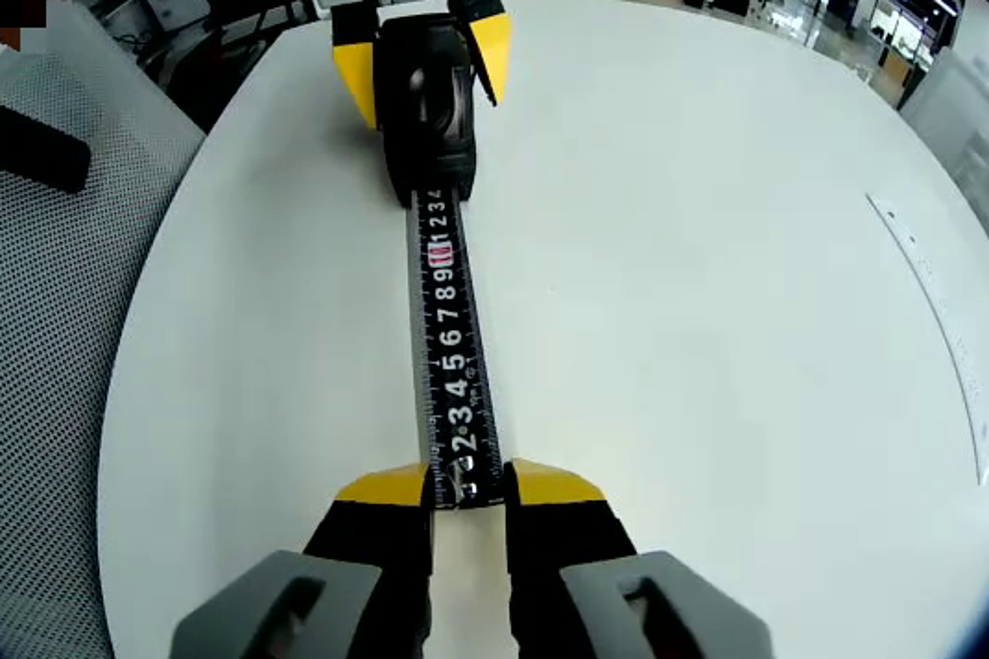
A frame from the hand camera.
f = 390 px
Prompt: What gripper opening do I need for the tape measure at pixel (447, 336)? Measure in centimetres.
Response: 2.4 cm

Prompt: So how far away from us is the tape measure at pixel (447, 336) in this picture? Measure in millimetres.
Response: 147 mm

